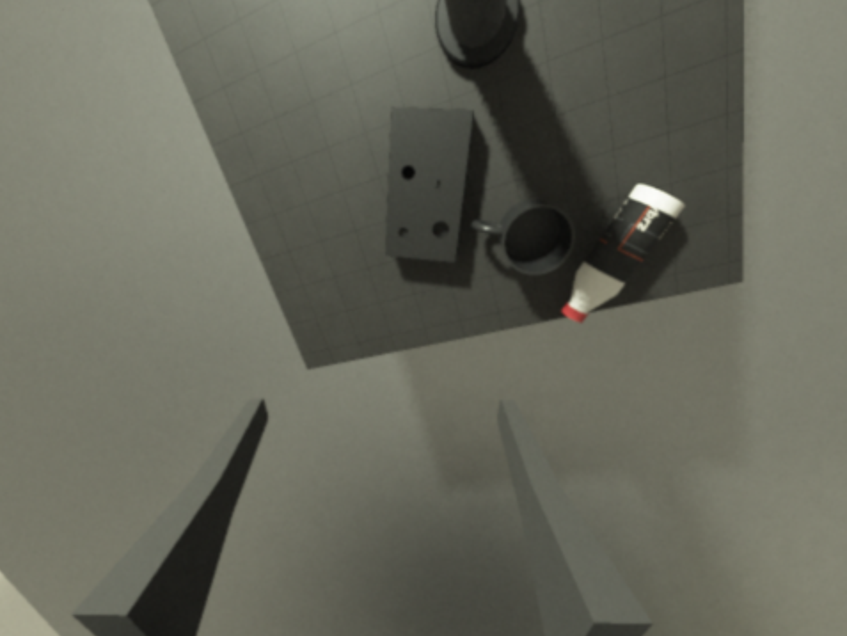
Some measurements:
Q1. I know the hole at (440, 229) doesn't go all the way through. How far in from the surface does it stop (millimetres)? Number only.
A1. 15

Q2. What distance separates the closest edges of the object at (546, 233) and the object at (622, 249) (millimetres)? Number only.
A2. 36

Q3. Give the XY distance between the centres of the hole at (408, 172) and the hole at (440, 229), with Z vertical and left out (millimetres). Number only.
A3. 78

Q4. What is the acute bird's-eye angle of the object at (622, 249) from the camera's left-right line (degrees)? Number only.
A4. 64

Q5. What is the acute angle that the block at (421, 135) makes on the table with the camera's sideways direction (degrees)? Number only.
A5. 85

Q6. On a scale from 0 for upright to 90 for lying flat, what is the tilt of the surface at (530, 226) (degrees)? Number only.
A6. 90

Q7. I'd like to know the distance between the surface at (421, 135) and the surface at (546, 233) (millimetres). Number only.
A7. 199

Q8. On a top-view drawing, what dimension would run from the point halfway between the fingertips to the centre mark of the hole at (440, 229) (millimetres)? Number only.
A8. 25

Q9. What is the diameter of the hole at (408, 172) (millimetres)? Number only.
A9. 17

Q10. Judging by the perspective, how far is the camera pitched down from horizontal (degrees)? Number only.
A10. 68

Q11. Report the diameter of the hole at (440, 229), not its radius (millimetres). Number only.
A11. 21

